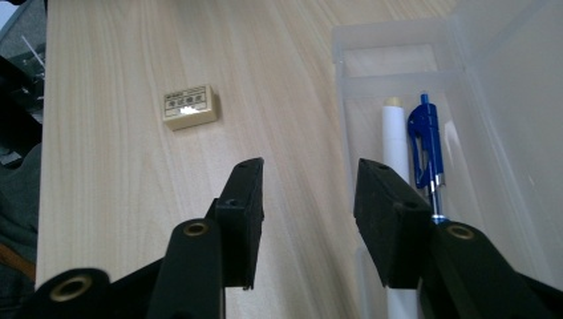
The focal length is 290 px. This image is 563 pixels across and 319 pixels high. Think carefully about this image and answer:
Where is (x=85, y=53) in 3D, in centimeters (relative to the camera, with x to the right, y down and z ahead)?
(-15.6, -8.4, 22.8)

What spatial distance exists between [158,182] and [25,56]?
139.8 centimetres

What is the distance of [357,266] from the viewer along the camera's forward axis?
14.6cm

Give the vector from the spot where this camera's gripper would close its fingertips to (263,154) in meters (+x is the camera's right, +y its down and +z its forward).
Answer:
(-0.020, -0.009, 0.065)

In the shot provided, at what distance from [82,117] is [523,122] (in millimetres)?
265

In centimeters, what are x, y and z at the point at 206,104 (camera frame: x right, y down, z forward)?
(-4.7, -3.4, 18.1)

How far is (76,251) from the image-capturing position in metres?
0.164

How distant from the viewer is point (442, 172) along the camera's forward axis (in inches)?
5.88

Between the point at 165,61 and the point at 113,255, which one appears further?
the point at 165,61

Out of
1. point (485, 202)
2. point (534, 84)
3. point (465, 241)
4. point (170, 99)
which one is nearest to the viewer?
point (465, 241)

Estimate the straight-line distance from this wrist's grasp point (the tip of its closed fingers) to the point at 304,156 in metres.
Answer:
0.062

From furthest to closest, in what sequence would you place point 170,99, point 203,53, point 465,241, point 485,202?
point 203,53 > point 170,99 > point 485,202 > point 465,241

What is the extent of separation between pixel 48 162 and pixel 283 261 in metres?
0.168

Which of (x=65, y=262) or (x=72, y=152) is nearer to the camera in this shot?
(x=65, y=262)

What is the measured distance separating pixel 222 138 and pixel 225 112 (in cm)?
2.0

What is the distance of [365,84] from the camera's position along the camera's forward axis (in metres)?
0.189

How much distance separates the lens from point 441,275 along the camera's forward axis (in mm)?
62

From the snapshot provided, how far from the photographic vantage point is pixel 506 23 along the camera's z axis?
5.60 inches

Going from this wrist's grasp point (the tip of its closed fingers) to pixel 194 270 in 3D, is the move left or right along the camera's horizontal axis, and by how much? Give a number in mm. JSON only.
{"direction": "left", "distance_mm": 26}

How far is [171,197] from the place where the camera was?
6.77 inches

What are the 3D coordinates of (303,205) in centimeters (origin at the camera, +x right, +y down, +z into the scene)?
(1.2, 2.6, 16.2)

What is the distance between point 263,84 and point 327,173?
7.7 centimetres

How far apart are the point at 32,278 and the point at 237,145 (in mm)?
226

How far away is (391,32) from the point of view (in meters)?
0.201

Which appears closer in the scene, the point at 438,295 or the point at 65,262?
the point at 438,295

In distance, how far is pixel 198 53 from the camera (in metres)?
0.216

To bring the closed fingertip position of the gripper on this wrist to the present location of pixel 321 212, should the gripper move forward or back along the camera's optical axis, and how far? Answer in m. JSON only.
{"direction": "forward", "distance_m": 0.047}
